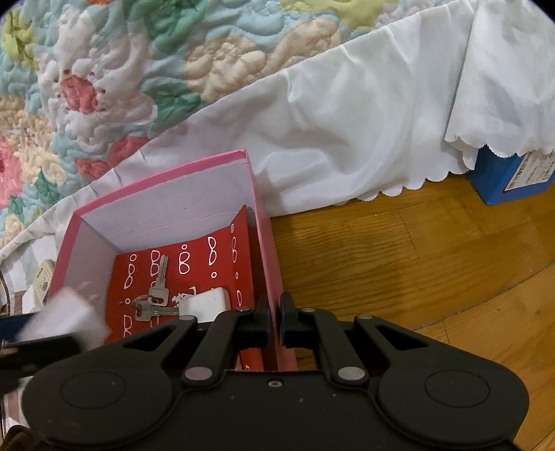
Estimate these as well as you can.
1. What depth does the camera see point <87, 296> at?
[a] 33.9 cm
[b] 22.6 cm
[b]
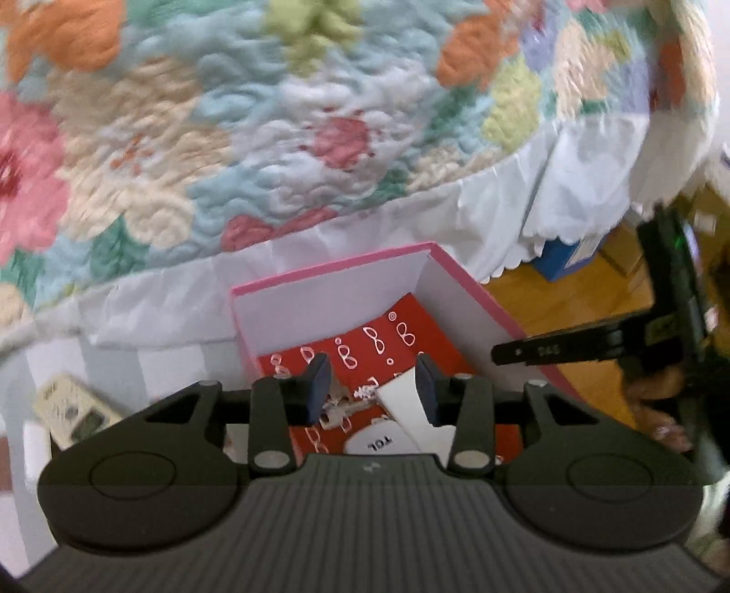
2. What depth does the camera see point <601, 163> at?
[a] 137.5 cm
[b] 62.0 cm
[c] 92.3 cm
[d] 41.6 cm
[d]
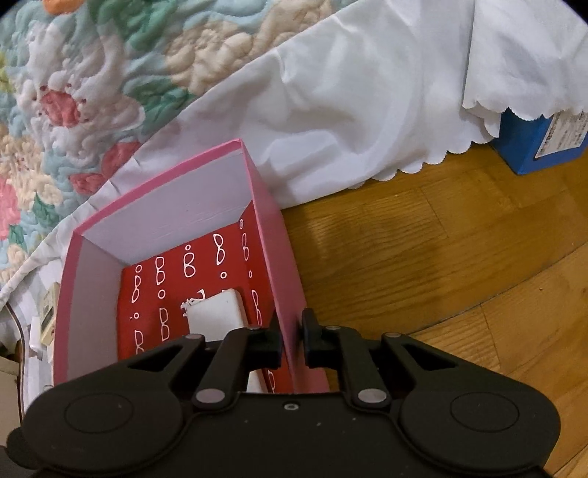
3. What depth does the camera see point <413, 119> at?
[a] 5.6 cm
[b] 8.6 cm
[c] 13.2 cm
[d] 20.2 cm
[d]
